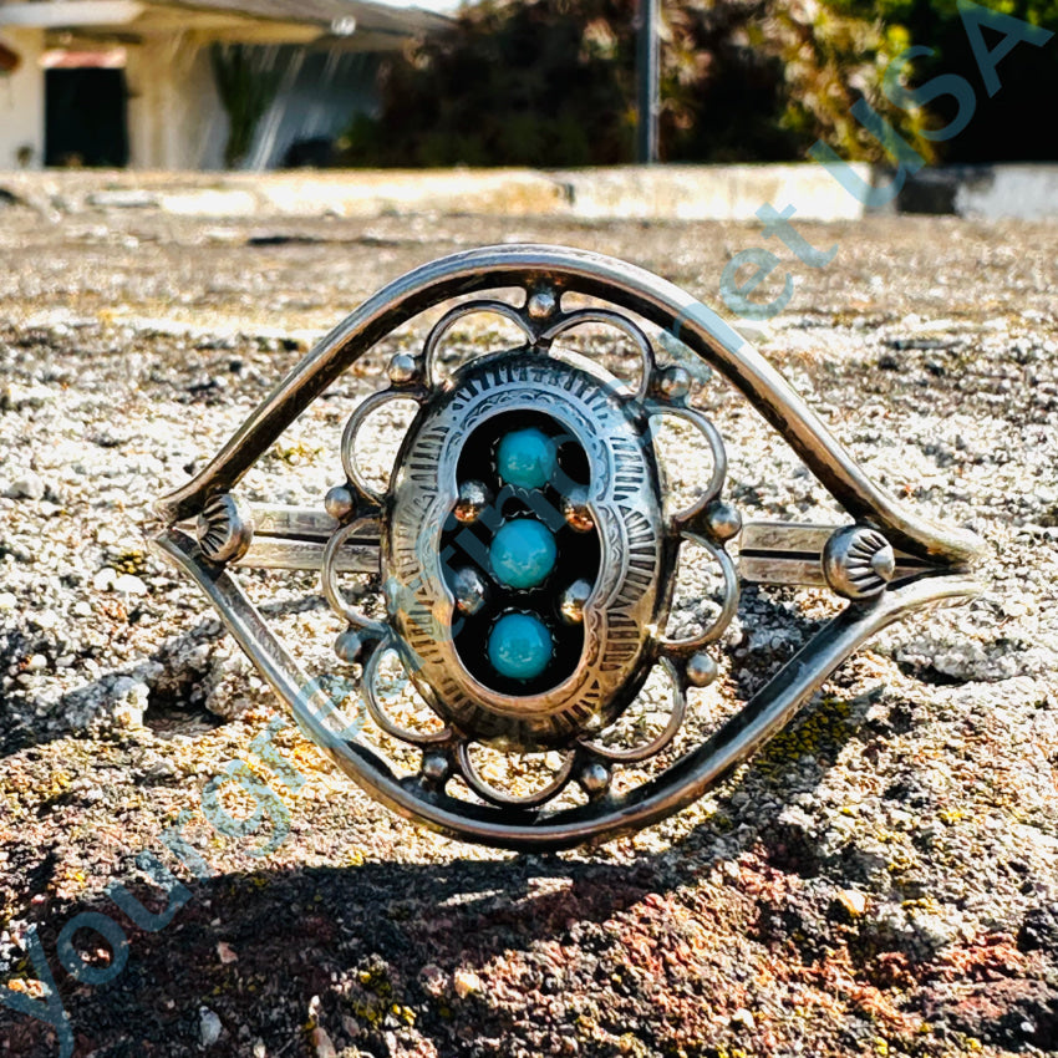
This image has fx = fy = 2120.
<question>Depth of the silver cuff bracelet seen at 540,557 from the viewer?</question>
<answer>6.0 inches</answer>
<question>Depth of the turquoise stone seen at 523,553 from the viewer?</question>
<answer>6.0 inches</answer>
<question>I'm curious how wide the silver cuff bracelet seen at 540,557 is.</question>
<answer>2.3 inches</answer>
